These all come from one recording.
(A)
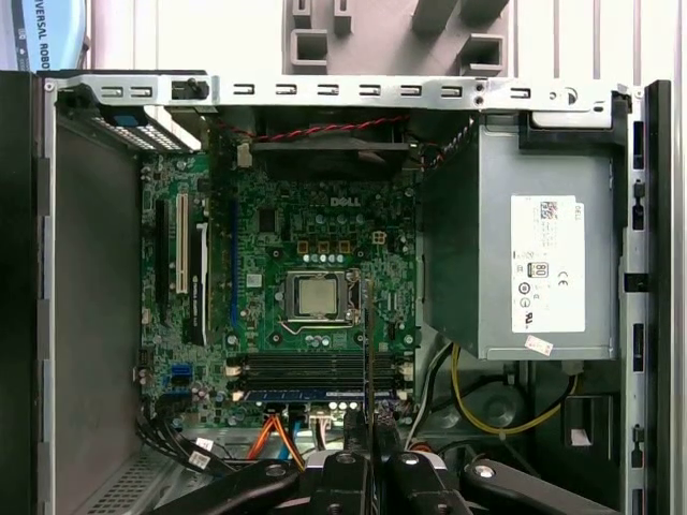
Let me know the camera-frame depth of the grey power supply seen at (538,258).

About 24.1 centimeters.

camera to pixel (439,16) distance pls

About 37.1 centimeters.

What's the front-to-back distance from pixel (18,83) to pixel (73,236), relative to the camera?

About 6.2 centimeters.

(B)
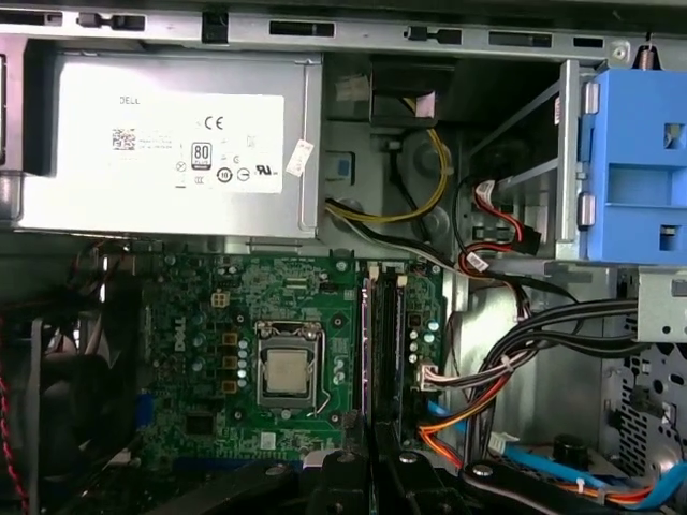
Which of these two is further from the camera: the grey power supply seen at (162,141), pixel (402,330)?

Pixel (402,330).

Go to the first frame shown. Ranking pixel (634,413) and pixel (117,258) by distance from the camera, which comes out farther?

Pixel (117,258).

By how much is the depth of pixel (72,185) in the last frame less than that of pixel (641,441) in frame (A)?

4.8 centimeters.

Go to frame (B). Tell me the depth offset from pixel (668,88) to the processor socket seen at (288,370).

About 14.6 centimeters.

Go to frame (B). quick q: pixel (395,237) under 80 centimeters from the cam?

Yes.

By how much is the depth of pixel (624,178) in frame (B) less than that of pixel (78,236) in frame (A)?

10.5 centimeters.

